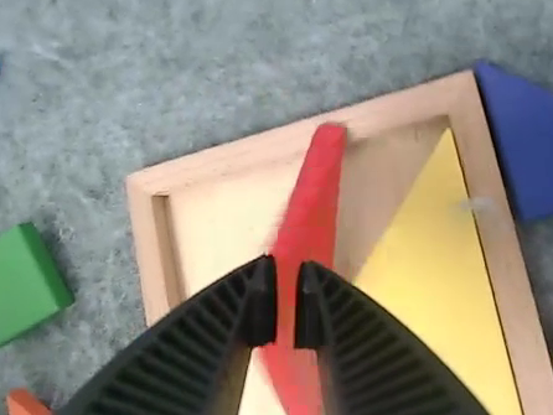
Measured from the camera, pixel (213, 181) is 7.6 in away.
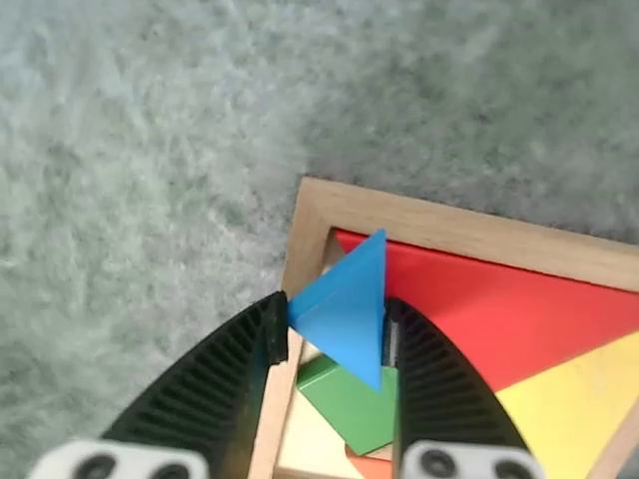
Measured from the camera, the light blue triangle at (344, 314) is 4.3 in away.
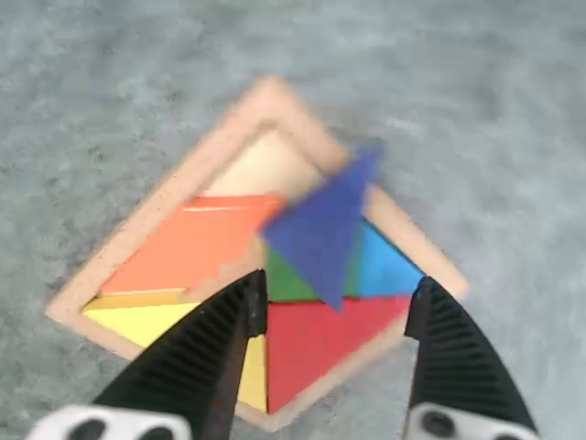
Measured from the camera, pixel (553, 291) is 7.8 in away.
